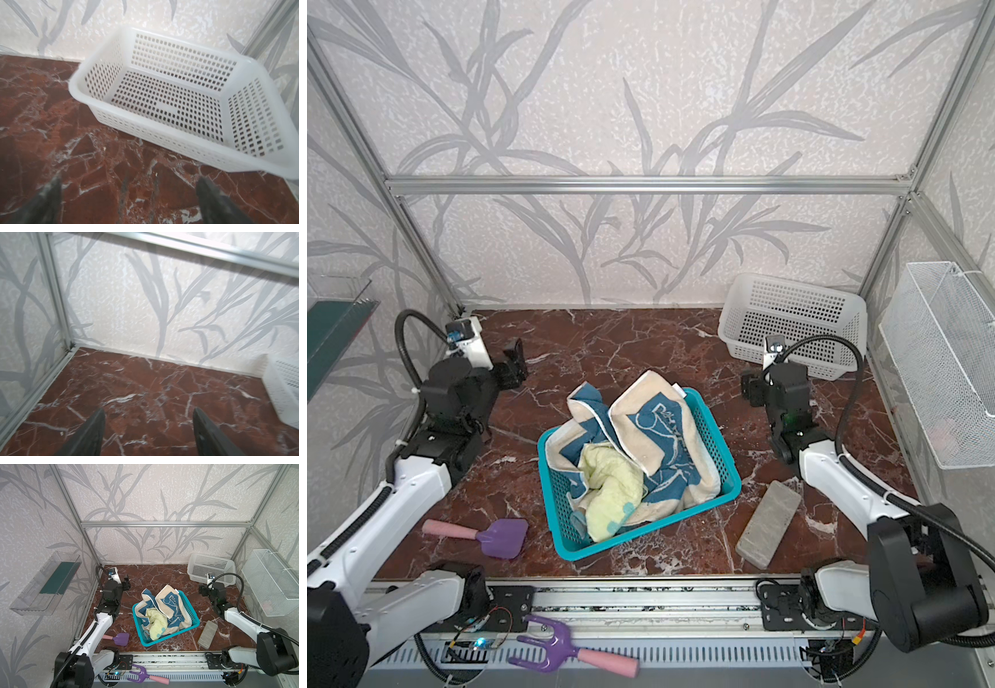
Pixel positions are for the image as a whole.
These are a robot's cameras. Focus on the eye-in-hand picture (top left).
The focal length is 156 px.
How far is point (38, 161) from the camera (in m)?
0.271
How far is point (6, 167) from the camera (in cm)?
26.0
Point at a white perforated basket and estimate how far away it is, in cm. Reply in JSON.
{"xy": [175, 103], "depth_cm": 39.0}
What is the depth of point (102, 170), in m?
0.272
